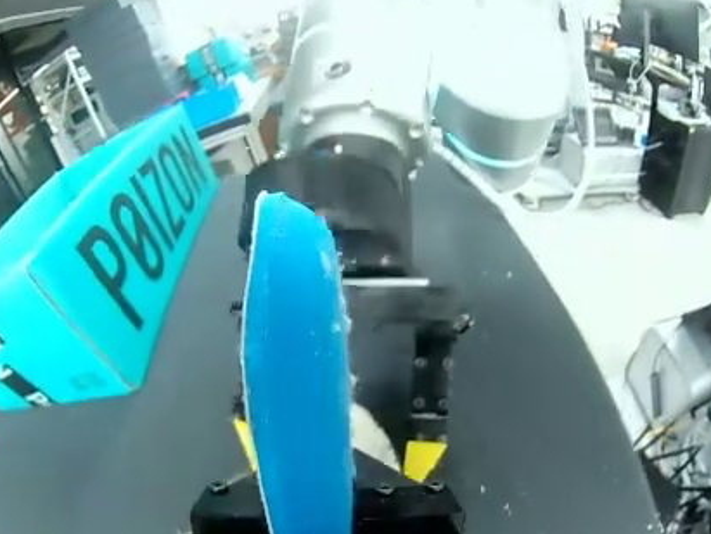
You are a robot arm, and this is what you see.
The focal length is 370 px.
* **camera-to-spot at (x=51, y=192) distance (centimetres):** 45.9
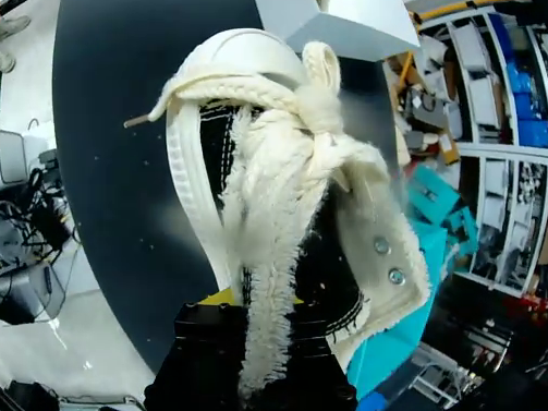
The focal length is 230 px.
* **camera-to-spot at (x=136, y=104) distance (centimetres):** 25.9
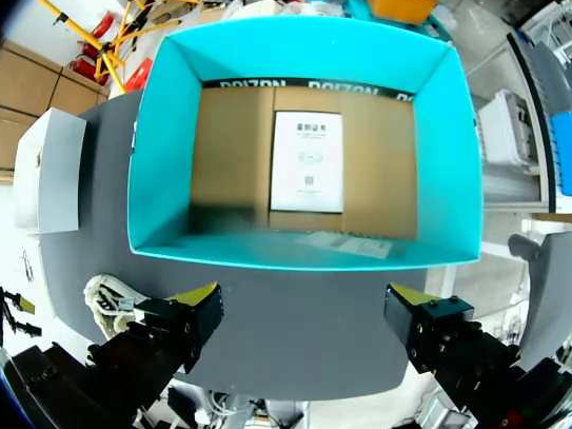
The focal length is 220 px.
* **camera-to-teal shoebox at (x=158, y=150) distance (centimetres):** 25.2
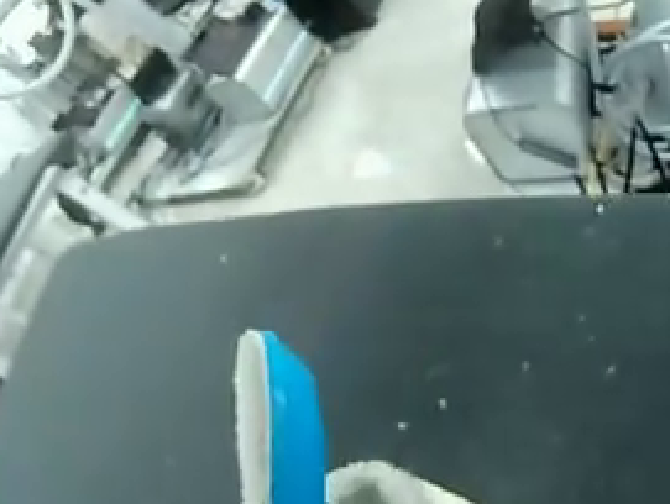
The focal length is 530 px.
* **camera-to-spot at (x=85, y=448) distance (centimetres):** 33.0
